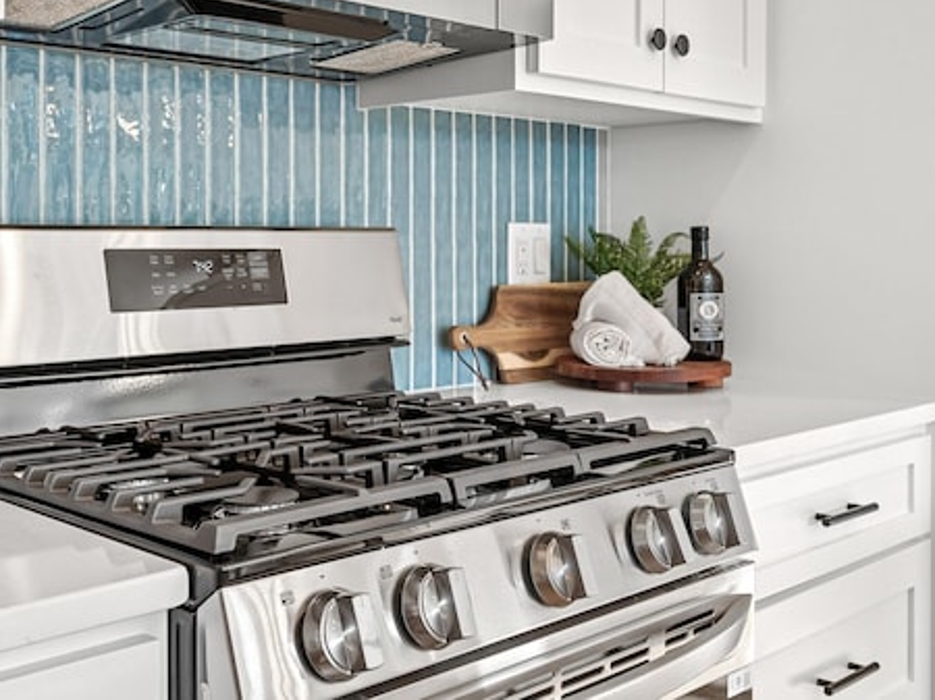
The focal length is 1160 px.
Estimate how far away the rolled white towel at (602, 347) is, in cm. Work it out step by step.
Opposite edges: (569, 344), (633, 344)
Actual size ≈ 11.1 cm
Size in the image = 633 − 569 = 64 px
Depth = focal length × actual size ÷ size in the image = 1160 × 11.1 ÷ 64 = 201.2 cm
